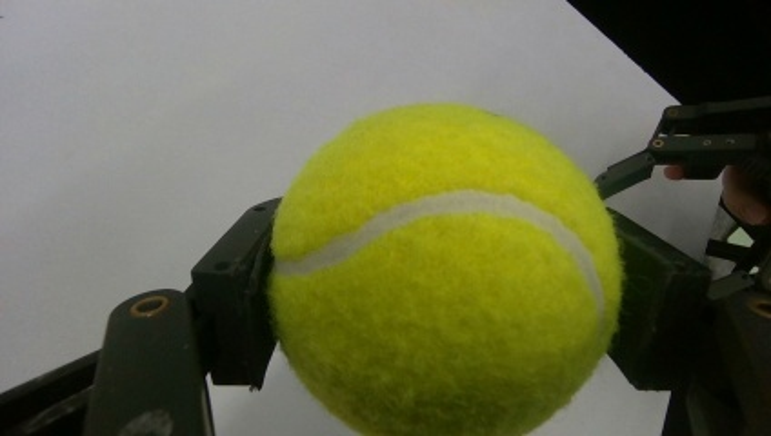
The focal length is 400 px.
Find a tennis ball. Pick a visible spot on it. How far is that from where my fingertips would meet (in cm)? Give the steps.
Where the fingertips would meet: pixel (420, 225), depth ≈ 11.2 cm
Tennis ball: pixel (446, 277), depth ≈ 5.8 cm
Forward = object depth - fingertip depth = 5.8 - 11.2 = -5.4 cm
Right of the fingertips ≈ -0.1 cm
Down from the fingertips ≈ 0.7 cm
Total distance = √(forward² + right² + down²) = √((-5.4)² + (-0.1)² + 0.7²) = 5.4 cm
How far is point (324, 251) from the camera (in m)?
0.064
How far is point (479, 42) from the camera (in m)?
0.318
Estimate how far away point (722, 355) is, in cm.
6.6
